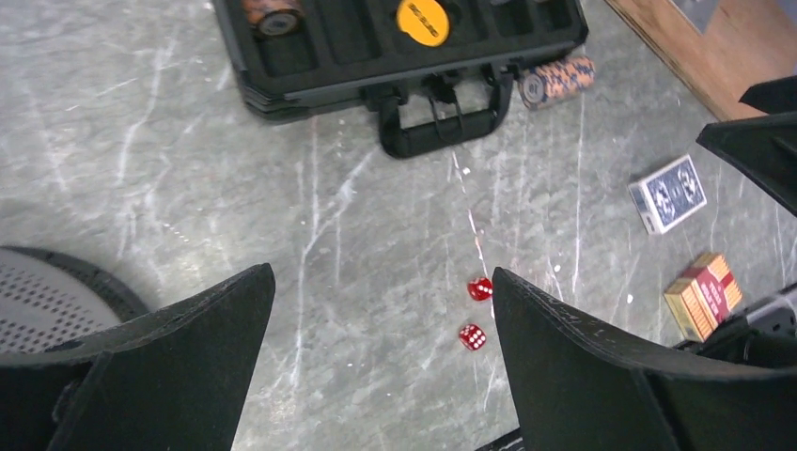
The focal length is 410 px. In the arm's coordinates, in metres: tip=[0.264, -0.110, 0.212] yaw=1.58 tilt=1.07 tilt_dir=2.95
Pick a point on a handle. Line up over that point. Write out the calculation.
Handle: pixel (408, 143)
Going straight down, the gripper lands at: (305, 281)
Gap right in the image ≈ 0.079 m
Gap up in the image ≈ 0.120 m
Image right, in the arm's axes = (cos(yaw), sin(yaw)) = (cos(1.58), sin(1.58)) = (-0.009, 1.000)
Image up, in the arm's axes = (-sin(yaw), cos(yaw)) = (-1.000, -0.009)
Move = gap right × image right + gap up × image up = 0.079 × (-0.009, 1.000) + 0.120 × (-1.000, -0.009) = (-0.121, 0.078) m
Target = tip + move = (0.264, -0.110) + (-0.121, 0.078) = (0.143, -0.032) m
Distance to move = √((-0.121)² + 0.078²) = 0.144 m
Lined up before moving (within 0.02 m)? 0.144 ≥ 0.02, so no
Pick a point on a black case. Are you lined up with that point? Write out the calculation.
Black case: pixel (347, 63)
Going straight down, the gripper lands at: (305, 281)
Gap right in the image ≈ 0.016 m
Gap up in the image ≈ 0.165 m
Image right, in the arm's axes = (cos(yaw), sin(yaw)) = (cos(1.58), sin(1.58)) = (-0.009, 1.000)
Image up, in the arm's axes = (-sin(yaw), cos(yaw)) = (-1.000, -0.009)
Move = gap right × image right + gap up × image up = 0.016 × (-0.009, 1.000) + 0.165 × (-1.000, -0.009) = (-0.165, 0.015) m
Target = tip + move = (0.264, -0.110) + (-0.165, 0.015) = (0.099, -0.095) m
Distance to move = √((-0.165)² + 0.015²) = 0.166 m
Lined up (within 0.02 m)? 0.166 ≥ 0.02, so no
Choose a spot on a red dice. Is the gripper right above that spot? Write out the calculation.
Red dice: pixel (479, 286)
Going straight down, the gripper lands at: (305, 281)
Gap right in the image ≈ 0.162 m
Gap up in the image ≈ -0.001 m
Image right, in the arm's axes = (cos(yaw), sin(yaw)) = (cos(1.58), sin(1.58)) = (-0.009, 1.000)
Image up, in the arm's axes = (-sin(yaw), cos(yaw)) = (-1.000, -0.009)
Move = gap right × image right + gap up × image up = 0.162 × (-0.009, 1.000) + (-0.001) × (-1.000, -0.009) = (0.000, 0.162) m
Target = tip + move = (0.264, -0.110) + (0.000, 0.162) = (0.264, 0.052) m
Distance to move = √(0.000² + 0.162²) = 0.162 m
Lined up (within 0.02 m)? 0.162 ≥ 0.02, so no
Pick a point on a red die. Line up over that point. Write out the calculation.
Red die: pixel (472, 334)
Going straight down, the gripper lands at: (305, 281)
Gap right in the image ≈ 0.153 m
Gap up in the image ≈ -0.046 m
Image right, in the arm's axes = (cos(yaw), sin(yaw)) = (cos(1.58), sin(1.58)) = (-0.009, 1.000)
Image up, in the arm's axes = (-sin(yaw), cos(yaw)) = (-1.000, -0.009)
Move = gap right × image right + gap up × image up = 0.153 × (-0.009, 1.000) + (-0.046) × (-1.000, -0.009) = (0.045, 0.153) m
Target = tip + move = (0.264, -0.110) + (0.045, 0.153) = (0.309, 0.043) m
Distance to move = √(0.045² + 0.153²) = 0.159 m
Lined up before moving (within 0.02 m)? 0.159 ≥ 0.02, so no
